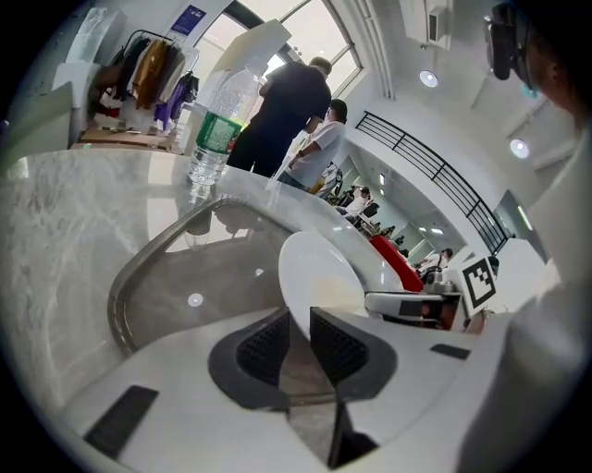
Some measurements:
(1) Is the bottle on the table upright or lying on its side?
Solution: The bottle is standing upright.
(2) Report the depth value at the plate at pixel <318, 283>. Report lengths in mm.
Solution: 158 mm
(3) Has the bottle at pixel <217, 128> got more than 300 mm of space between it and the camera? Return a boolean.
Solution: false
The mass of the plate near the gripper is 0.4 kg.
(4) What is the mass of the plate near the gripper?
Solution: The mass of the plate is 0.4 kg.
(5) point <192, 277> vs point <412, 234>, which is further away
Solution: point <412, 234>
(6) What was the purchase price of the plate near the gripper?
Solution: The price of the plate cannot be determined from the photo.
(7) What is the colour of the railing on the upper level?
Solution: Black.
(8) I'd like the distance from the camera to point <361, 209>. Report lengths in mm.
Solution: 2932 mm
